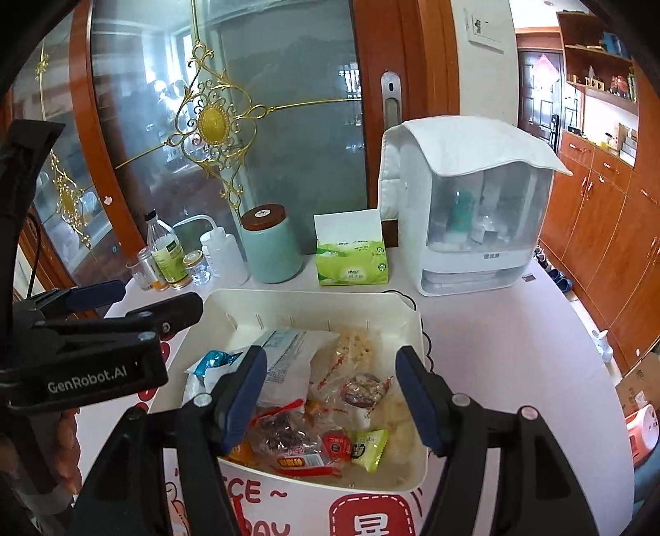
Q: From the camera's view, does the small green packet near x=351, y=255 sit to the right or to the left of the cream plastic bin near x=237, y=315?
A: Right.
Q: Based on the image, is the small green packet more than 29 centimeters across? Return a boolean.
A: False
